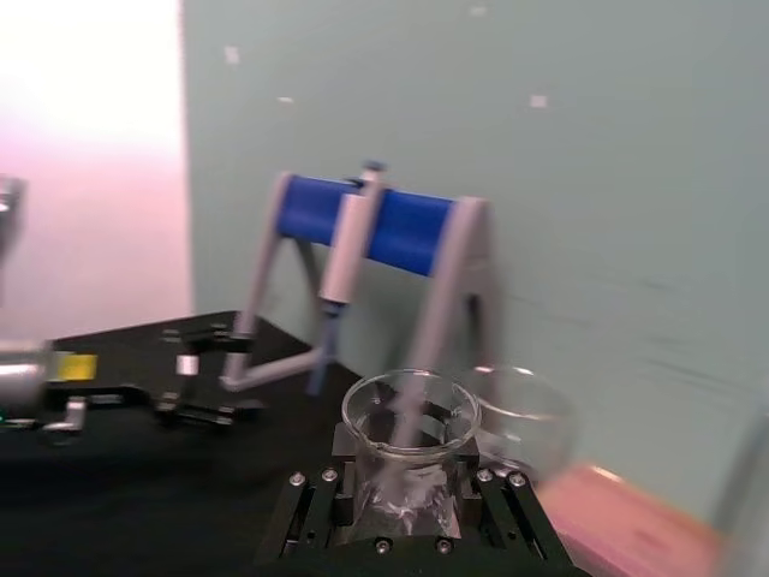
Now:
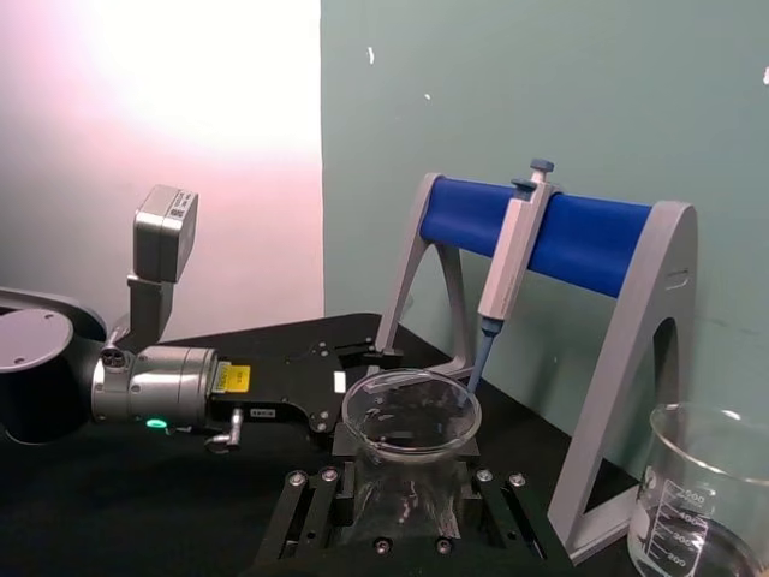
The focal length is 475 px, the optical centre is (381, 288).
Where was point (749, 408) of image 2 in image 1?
[541, 365]
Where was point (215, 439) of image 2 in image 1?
[53, 426]
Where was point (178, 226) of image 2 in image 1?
[2, 210]
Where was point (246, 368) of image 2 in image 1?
[93, 357]
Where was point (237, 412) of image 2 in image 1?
[76, 399]
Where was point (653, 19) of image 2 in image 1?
[462, 48]
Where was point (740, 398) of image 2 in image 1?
[534, 359]
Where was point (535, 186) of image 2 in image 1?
[368, 183]
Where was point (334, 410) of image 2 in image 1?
[182, 391]
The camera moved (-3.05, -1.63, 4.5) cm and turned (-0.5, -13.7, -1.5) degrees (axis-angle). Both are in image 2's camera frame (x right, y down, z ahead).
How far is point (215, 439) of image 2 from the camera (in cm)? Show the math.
Match in image 1: (53, 426)
Lens distortion: small
Corrected for the turn = (53, 426) rotated by (0.5, 13.7, 1.5) degrees = (197, 399)
Disparity in y = 399 - 439 = -40 px
Pixels from centre = 399 - 288 = 111 px
Depth = (focal length * move down - pixels from centre * move ahead) / disparity = (475 * (-1.63) - 111 * 4.5) / (-40) = (-774.25 - 499.5) / (-40) = -1273.75 / (-40) = 31.8 cm
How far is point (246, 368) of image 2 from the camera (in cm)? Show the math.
Match in image 1: (93, 357)
Lens distortion: small
Corrected for the turn = (93, 357) rotated by (0.5, 13.7, 1.5) degrees = (230, 340)
Disparity in y = 340 - 368 = -28 px
Pixels from centre = 340 - 288 = 52 px
Depth = (focal length * move down - pixels from centre * move ahead) / disparity = (475 * (-1.63) - 52 * 4.5) / (-28) = (-774.25 - 234) / (-28) = -1008.25 / (-28) = 36.0 cm
